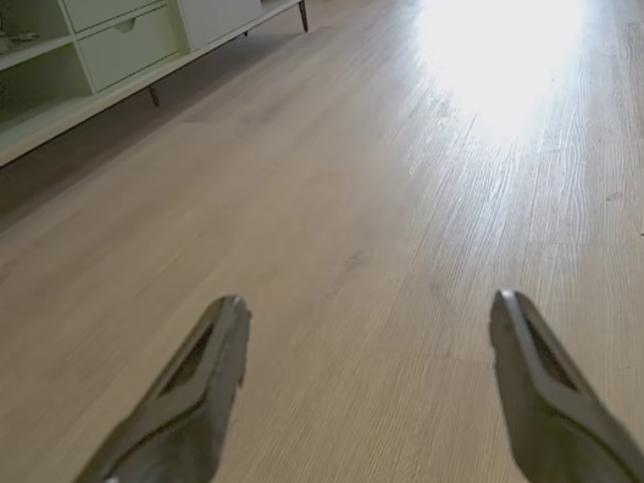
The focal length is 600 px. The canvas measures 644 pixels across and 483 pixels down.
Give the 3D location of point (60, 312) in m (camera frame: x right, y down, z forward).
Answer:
(-0.455, 0.124, 1.092)

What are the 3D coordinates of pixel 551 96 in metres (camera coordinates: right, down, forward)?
(0.602, -0.378, 1.534)

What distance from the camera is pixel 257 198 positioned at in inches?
52.74

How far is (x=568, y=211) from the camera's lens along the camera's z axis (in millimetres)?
1056

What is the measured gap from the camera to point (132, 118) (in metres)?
2.012

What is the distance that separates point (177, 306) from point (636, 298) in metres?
0.718

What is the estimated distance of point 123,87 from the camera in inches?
65.10

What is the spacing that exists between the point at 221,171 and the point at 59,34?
51.4cm

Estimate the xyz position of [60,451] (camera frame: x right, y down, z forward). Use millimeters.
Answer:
(-333, 269, 804)

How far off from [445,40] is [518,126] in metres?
0.893

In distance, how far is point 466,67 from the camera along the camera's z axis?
1.857 metres

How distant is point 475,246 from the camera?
3.354 ft

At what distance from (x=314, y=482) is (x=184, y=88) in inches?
70.42

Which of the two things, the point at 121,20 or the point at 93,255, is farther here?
the point at 121,20

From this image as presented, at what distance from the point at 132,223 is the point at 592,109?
1.107 meters

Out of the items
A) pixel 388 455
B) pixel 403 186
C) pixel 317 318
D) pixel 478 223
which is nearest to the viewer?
pixel 388 455

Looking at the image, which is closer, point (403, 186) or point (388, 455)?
point (388, 455)

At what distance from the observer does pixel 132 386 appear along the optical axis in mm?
889

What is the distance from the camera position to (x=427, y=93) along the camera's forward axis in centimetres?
171.4

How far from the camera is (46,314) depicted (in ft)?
3.612

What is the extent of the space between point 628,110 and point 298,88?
101.7 centimetres

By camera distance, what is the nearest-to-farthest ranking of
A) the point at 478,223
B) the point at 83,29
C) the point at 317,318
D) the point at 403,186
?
1. the point at 317,318
2. the point at 478,223
3. the point at 403,186
4. the point at 83,29

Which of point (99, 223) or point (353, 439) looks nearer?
point (353, 439)
